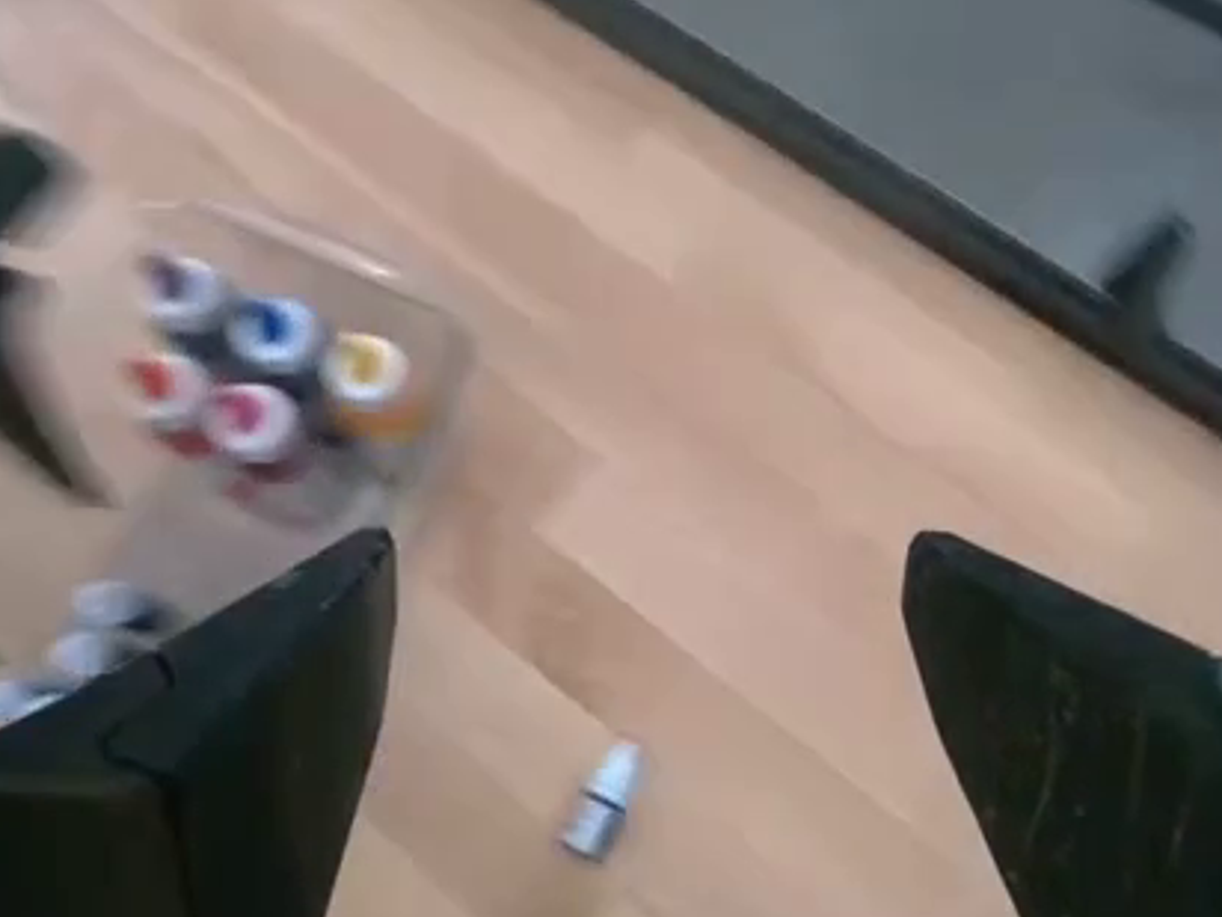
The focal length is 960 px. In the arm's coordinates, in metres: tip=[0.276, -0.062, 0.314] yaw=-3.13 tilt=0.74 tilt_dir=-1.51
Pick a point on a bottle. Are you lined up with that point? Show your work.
Bottle: at (167, 375)
Going straight down, the gripper lands at: (636, 739)
Error right in the image ≈ -0.176 m
Error up in the image ≈ 0.126 m
Image right, in the arm's axes = (cos(yaw), sin(yaw)) = (cos(-3.13), sin(-3.13)) = (-1.000, -0.012)
Image up, in the arm's axes = (-sin(yaw), cos(yaw)) = (0.012, -1.000)
Move = error right × image right + error up × image up = -0.176 × (-1.000, -0.012) + 0.126 × (0.012, -1.000) = (0.178, -0.124) m
Target = tip + move = (0.276, -0.062) + (0.178, -0.124) = (0.454, -0.186) m
Length of the move = √(0.178² + (-0.124)²) = 0.217 m
Lined up (within 0.02 m)? 0.217 ≥ 0.02, so no
